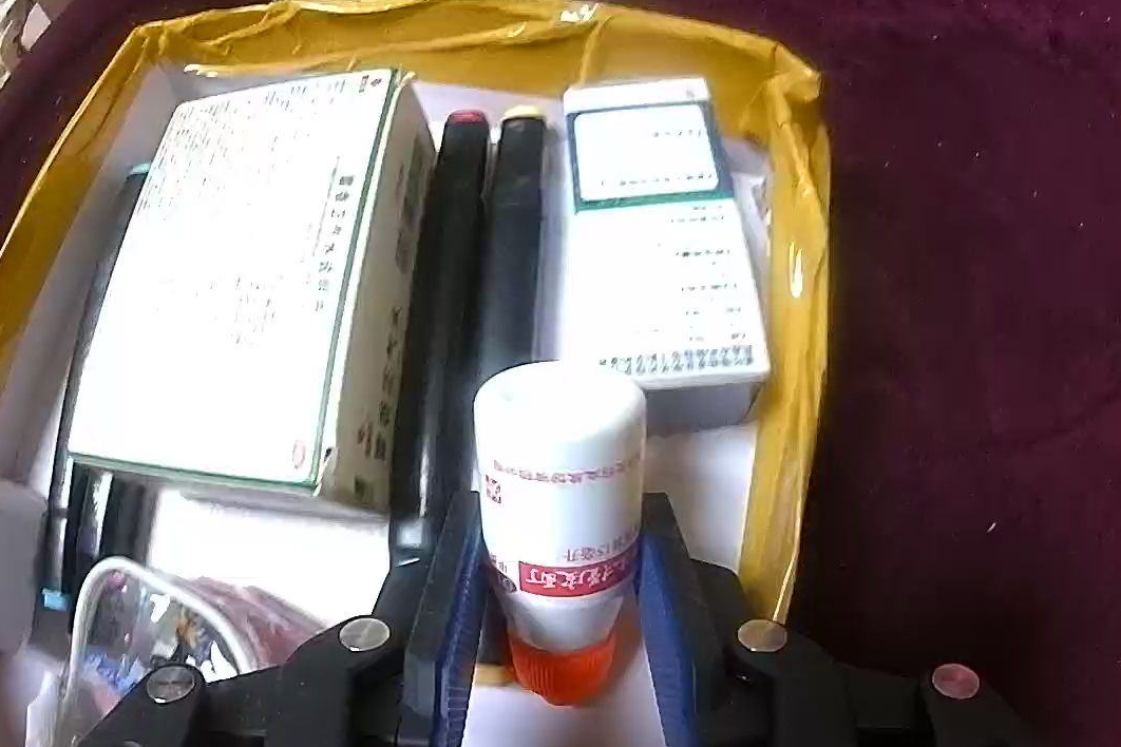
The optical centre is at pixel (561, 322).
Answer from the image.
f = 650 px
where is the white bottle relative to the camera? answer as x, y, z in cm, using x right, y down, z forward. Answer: [0.2, 1.7, 9.2]
